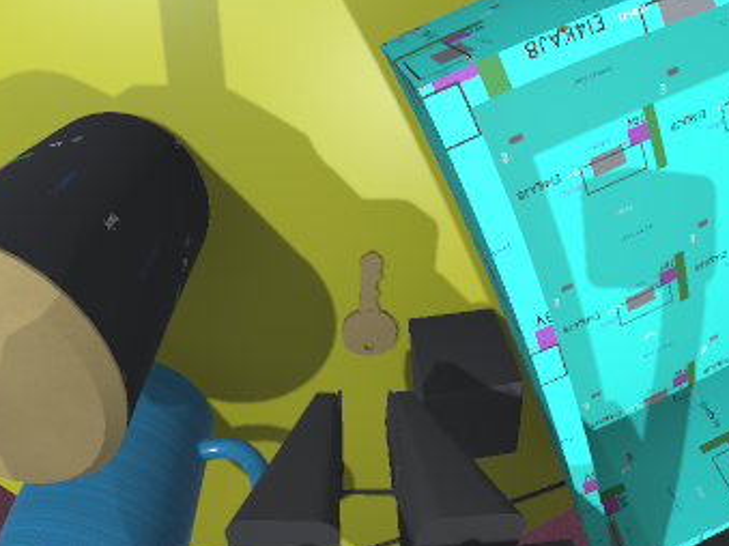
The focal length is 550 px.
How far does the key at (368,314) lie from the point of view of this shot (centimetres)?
Estimated at 22.5 centimetres.
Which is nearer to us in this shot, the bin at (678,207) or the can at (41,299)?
The can sits closer.
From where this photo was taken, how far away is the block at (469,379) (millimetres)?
Looks like 192 millimetres.
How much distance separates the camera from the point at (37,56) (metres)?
The point at (37,56) sits about 0.166 metres away.
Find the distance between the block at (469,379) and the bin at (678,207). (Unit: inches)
Just about 4.6 inches.
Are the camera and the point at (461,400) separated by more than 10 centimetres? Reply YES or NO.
YES
